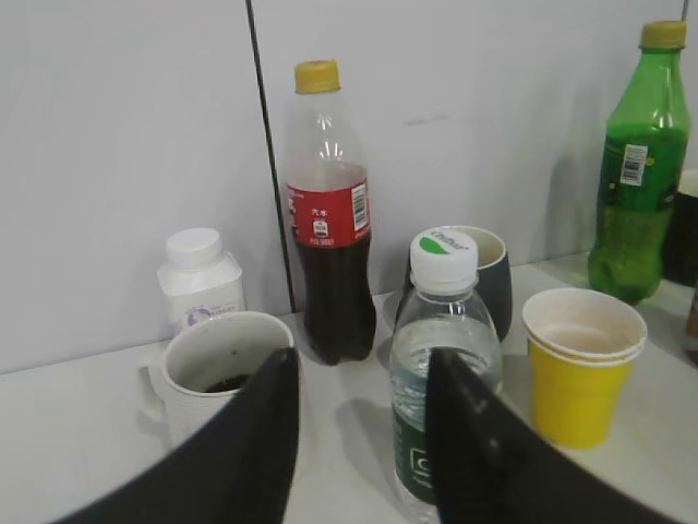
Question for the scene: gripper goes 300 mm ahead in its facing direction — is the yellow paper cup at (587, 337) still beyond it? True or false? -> false
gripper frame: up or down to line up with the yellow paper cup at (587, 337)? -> down
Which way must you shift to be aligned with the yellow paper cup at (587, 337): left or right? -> right
